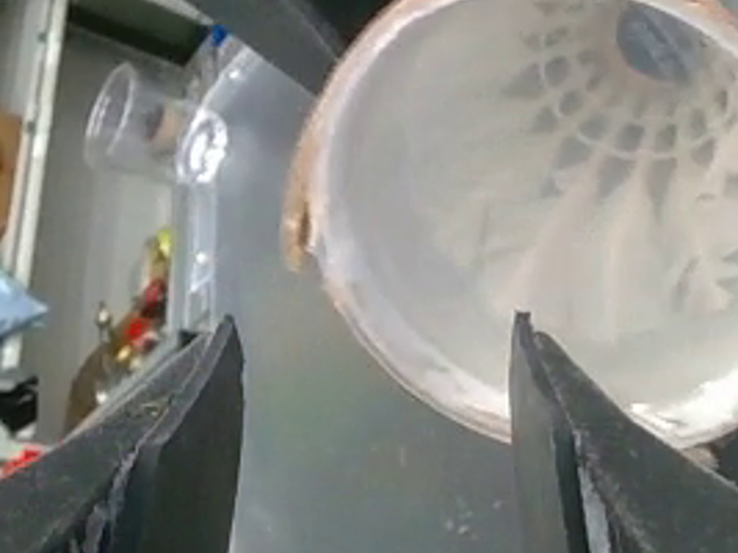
Is the camera closer to pixel (186, 211) than to pixel (631, 482)? Reply YES or NO.
=> NO
Which one is closer up, pixel (626, 272) or pixel (606, 510)?
=> pixel (606, 510)
how far away is pixel (20, 297) from the camera in this shot
=> about 2116mm
